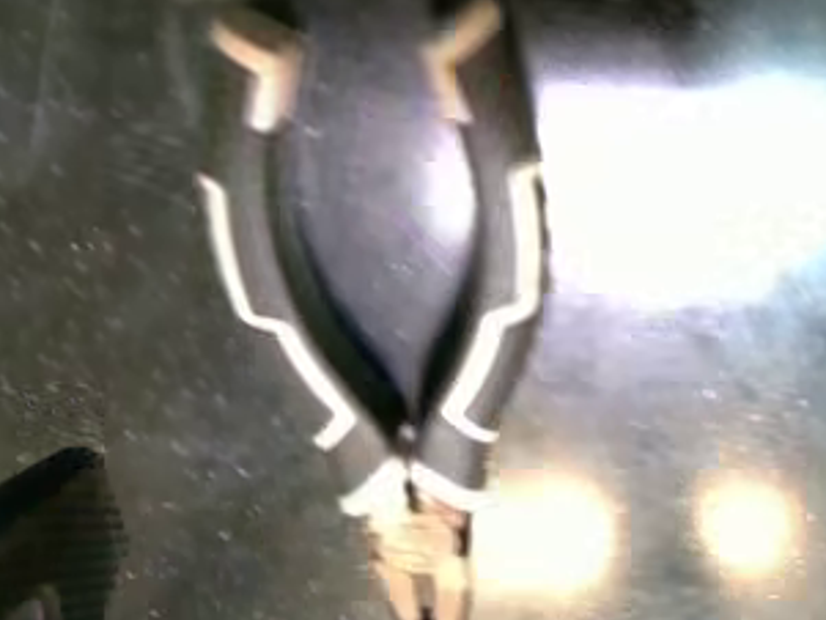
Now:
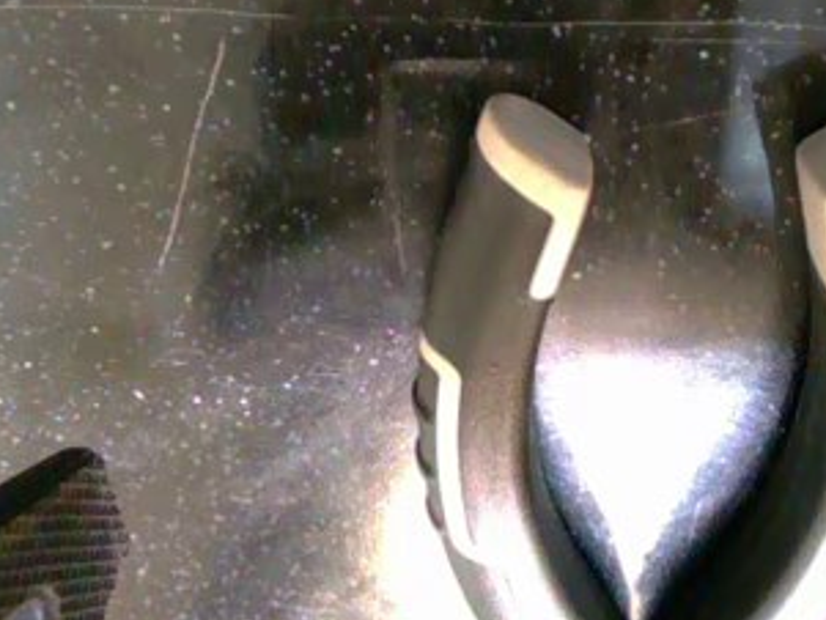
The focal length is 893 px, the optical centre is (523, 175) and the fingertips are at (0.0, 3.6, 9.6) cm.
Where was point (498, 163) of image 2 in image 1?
[226, 47]
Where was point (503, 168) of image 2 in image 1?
[230, 50]
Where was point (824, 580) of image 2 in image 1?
[489, 327]
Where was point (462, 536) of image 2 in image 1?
[246, 310]
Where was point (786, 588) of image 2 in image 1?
[469, 340]
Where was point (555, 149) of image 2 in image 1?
[263, 34]
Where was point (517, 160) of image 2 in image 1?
[238, 44]
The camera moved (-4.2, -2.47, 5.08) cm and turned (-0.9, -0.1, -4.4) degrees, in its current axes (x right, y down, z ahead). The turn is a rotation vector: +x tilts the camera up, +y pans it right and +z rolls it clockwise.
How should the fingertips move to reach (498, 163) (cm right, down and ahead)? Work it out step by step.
Match in image 1: (226, 47)
Lens distortion: small
Corrected for the turn = (226, 47) rotated by (0.9, 0.1, 4.4) degrees = (238, 10)
Shift in x = 238 - 498 = -260 px
Pixels from centre = 238 - 523 = -285 px
Depth = (focal length * move right - pixels from centre * move ahead) / shift = (893 * (-4.2) - (-285) * 5.08) / (-260) = (-3750.6 - (-1447.8)) / (-260) = -2302.8 / (-260) = 8.9 cm
Right of the camera = (x - centre x) * depth / focal length = (498 - 523) * 8.9 / 893 = -0.2 cm
Down from the camera = (y - centre y) * depth / focal length = (163 - 175) * 8.9 / 893 = -0.1 cm
From the fingertips = (right, down, depth) - fingertips = (-0.2, -0.1, 8.9) - (0.0, 3.6, 9.6) = (-0.2, -3.7, -0.7) cm
Would the fingertips close on that exact spot? no
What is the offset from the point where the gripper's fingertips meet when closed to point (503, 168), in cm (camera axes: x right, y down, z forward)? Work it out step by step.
Match in image 1: (230, 50)
Lens distortion: small
Corrected for the turn = (230, 50) rotated by (0.9, 0.1, 4.4) degrees = (242, 14)
Shift in x = 242 - 503 = -261 px
Pixels from centre = 242 - 523 = -281 px
Depth = (focal length * move right - pixels from centre * move ahead) / shift = (893 * (-4.2) - (-281) * 5.08) / (-261) = (-3750.6 - (-1427.48)) / (-261) = -2323.12 / (-261) = 8.9 cm
Right of the camera = (x - centre x) * depth / focal length = (503 - 523) * 8.9 / 893 = -0.2 cm
Down from the camera = (y - centre y) * depth / focal length = (168 - 175) * 8.9 / 893 = -0.1 cm
From the fingertips = (right, down, depth) - fingertips = (-0.2, -0.1, 8.9) - (0.0, 3.6, 9.6) = (-0.2, -3.7, -0.7) cm
Would the fingertips close on that exact spot? no
